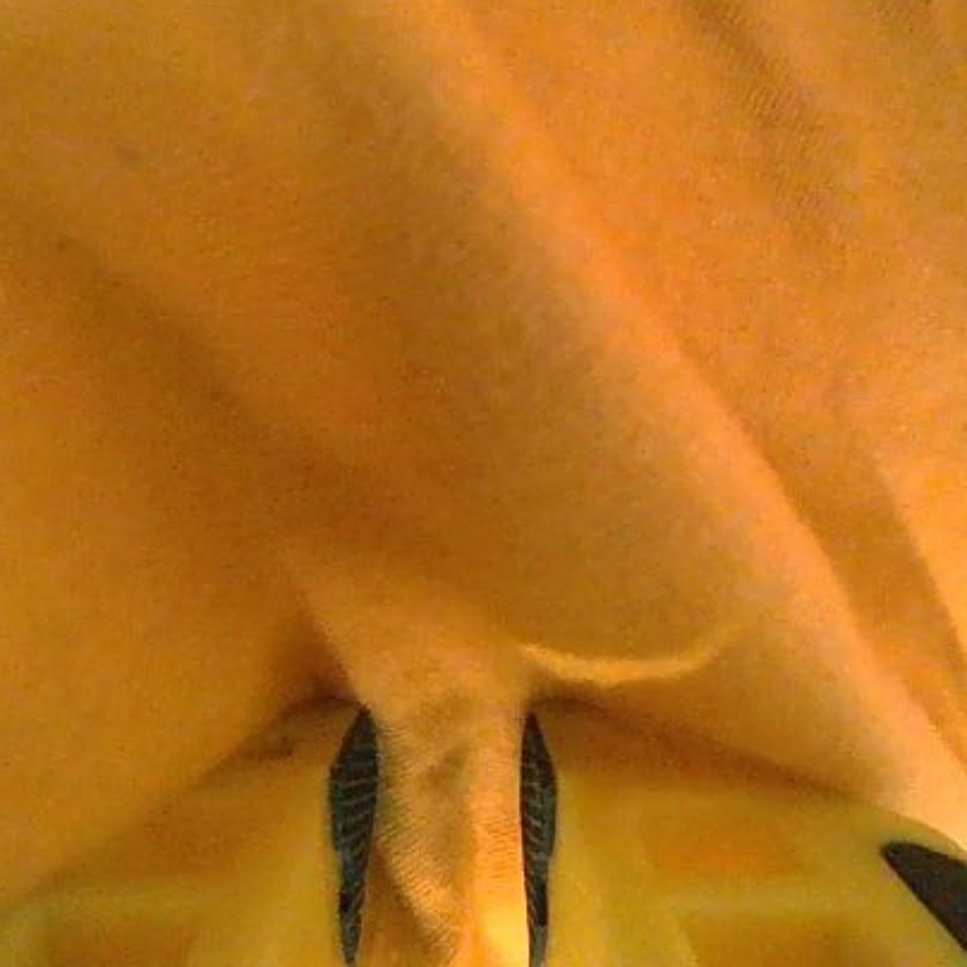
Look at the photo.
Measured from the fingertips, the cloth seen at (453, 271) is 49 mm away.
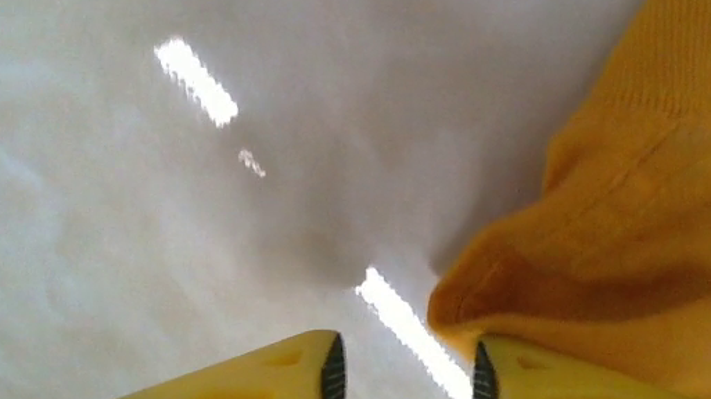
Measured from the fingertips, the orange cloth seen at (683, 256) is 49 mm away.
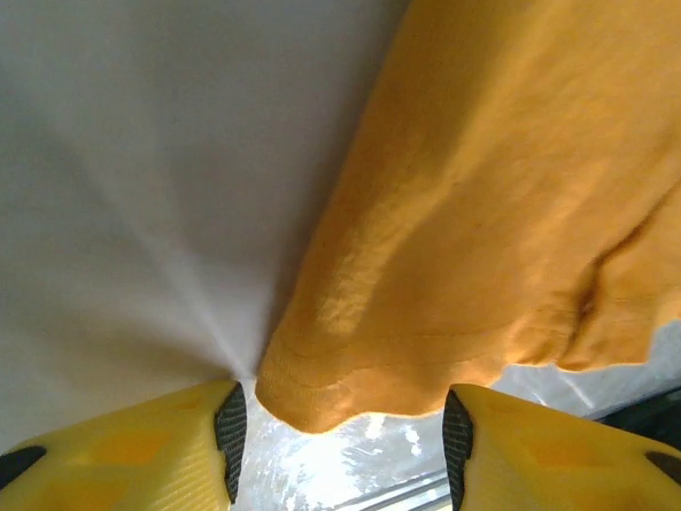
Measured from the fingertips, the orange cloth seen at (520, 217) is 53 mm away.
